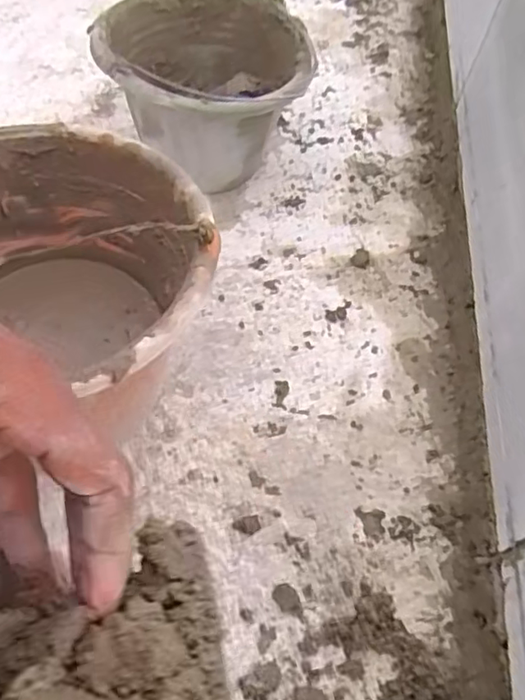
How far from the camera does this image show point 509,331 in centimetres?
55.1

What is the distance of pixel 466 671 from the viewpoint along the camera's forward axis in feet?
1.557

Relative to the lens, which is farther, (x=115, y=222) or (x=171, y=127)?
(x=171, y=127)

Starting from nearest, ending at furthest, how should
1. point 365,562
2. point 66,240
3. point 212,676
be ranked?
point 212,676, point 365,562, point 66,240

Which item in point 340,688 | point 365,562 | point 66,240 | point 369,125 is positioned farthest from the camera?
point 369,125

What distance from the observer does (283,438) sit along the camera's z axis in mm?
580

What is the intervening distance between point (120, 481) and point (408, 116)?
2.681 ft

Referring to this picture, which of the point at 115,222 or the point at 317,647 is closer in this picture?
the point at 317,647

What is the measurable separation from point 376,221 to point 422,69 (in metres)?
0.350

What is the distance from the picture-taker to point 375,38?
3.296 ft

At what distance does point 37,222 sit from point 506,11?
573 millimetres

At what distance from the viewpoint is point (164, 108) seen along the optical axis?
0.618 metres

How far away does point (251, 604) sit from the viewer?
1.622ft

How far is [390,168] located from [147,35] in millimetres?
352

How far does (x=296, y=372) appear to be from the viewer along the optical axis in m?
0.627

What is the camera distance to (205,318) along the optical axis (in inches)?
25.67

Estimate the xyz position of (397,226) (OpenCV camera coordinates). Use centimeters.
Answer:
(15.8, -14.9, 75.7)

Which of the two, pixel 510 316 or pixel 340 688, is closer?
pixel 340 688

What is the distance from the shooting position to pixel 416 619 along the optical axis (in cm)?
50.1

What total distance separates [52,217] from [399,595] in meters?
0.450

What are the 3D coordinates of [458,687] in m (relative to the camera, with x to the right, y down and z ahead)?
(0.143, 0.250, 0.472)

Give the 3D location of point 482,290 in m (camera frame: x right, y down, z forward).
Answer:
(0.212, -0.059, 0.624)

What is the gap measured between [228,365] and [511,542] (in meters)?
0.292
